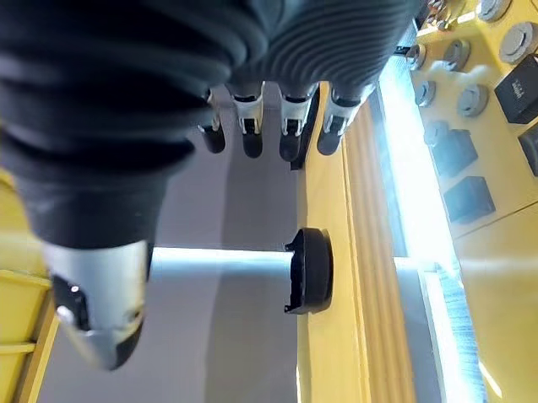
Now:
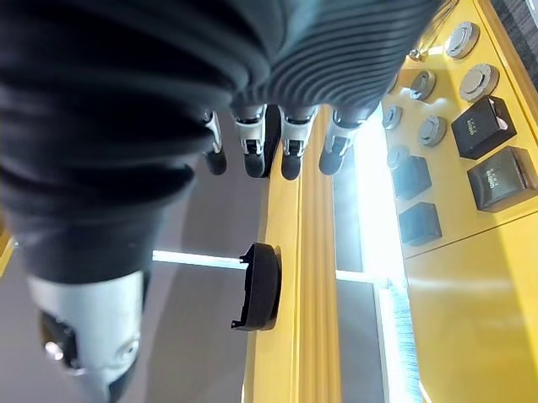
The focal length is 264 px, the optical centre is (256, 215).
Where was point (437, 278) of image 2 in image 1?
[492, 255]
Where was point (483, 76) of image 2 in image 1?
[524, 34]
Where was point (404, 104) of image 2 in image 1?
[438, 78]
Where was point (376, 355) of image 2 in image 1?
[428, 343]
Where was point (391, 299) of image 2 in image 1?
[440, 283]
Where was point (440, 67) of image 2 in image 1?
[473, 34]
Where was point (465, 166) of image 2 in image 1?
[515, 132]
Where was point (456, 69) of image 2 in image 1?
[492, 32]
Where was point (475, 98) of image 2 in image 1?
[517, 59]
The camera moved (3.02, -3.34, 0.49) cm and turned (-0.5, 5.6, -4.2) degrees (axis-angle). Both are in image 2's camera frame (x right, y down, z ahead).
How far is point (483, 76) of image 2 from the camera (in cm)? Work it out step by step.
Same point in image 1: (524, 34)
Lens distortion: too large to triangulate
Depth ≈ 59.0 cm
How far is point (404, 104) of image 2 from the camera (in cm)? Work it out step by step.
Same point in image 1: (438, 78)
Lens distortion: small
Without the rotation = (438, 78) rotated by (0.5, -5.6, 4.2) degrees = (412, 96)
Disparity in x = 412 - 404 = 8 px, too small to triangulate
Depth ≈ 90.0 cm
